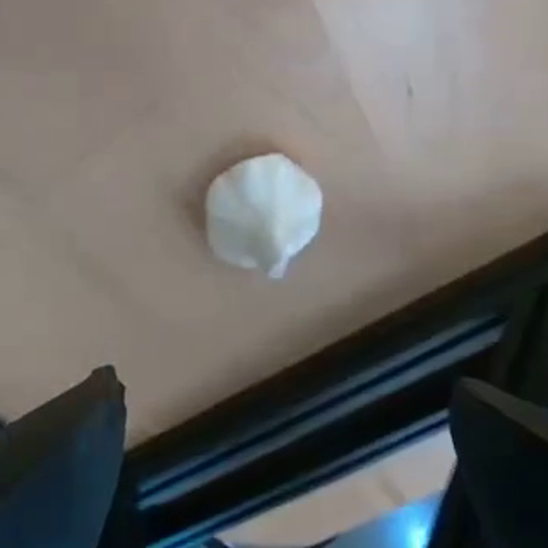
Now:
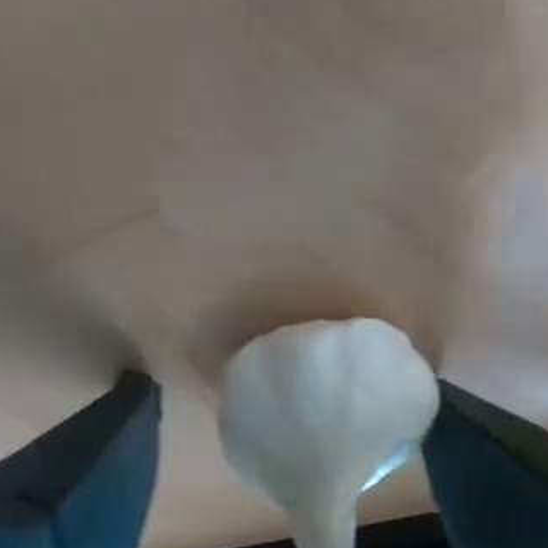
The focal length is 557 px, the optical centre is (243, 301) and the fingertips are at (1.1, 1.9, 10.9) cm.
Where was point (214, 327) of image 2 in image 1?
[196, 180]
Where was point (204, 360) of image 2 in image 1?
[194, 203]
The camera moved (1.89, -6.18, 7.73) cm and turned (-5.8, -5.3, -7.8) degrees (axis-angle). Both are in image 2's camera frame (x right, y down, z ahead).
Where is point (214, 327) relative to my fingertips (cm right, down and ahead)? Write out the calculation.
Same point in image 1: (196, 180)
Lens distortion: small
Corrected for the turn = (196, 180) rotated by (5.8, 5.3, 7.8) degrees = (268, 118)
Shift in y = 118 - 327 = -209 px
Pixels from centre = 118 - 301 = -183 px
Depth = (focal length * move down - pixels from centre * move ahead) / shift = (557 * (-6.18) - (-183) * 7.73) / (-209) = (-3442.26 - (-1414.59)) / (-209) = -2027.67 / (-209) = 9.7 cm
Right of the camera = (x - centre x) * depth / focal length = (214 - 243) * 9.7 / 557 = -0.5 cm
Down from the camera = (y - centre y) * depth / focal length = (327 - 301) * 9.7 / 557 = 0.5 cm
From the fingertips = (right, down, depth) - fingertips = (-0.5, 0.5, 9.7) - (1.1, 1.9, 10.9) = (-1.6, -1.4, -1.2) cm
Between the fingers? maybe
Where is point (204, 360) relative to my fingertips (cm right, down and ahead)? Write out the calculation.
Same point in image 1: (194, 203)
Lens distortion: small
Corrected for the turn = (194, 203) rotated by (5.8, 5.3, 7.8) degrees = (263, 142)
Shift in y = 142 - 360 = -218 px
Pixels from centre = 142 - 301 = -159 px
Depth = (focal length * move down - pixels from centre * move ahead) / shift = (557 * (-6.18) - (-159) * 7.73) / (-218) = (-3442.26 - (-1229.07)) / (-218) = -2213.19 / (-218) = 10.2 cm
Right of the camera = (x - centre x) * depth / focal length = (204 - 243) * 10.2 / 557 = -0.7 cm
Down from the camera = (y - centre y) * depth / focal length = (360 - 301) * 10.2 / 557 = 1.1 cm
From the fingertips = (right, down, depth) - fingertips = (-0.7, 1.1, 10.2) - (1.1, 1.9, 10.9) = (-1.8, -0.8, -0.7) cm
Between the fingers? maybe
